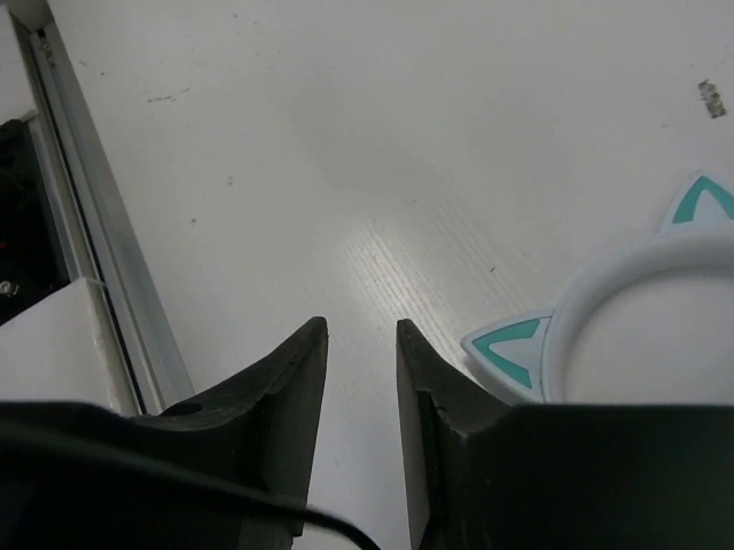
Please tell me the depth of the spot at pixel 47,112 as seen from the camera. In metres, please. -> Approximately 0.43 m.
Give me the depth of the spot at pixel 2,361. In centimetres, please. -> Close to 31 cm.
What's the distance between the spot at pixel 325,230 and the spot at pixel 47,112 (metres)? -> I'd say 0.34 m.
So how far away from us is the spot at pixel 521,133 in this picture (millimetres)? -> 308 mm.
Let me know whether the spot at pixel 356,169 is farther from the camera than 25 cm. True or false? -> True.
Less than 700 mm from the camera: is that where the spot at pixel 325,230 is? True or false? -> True.
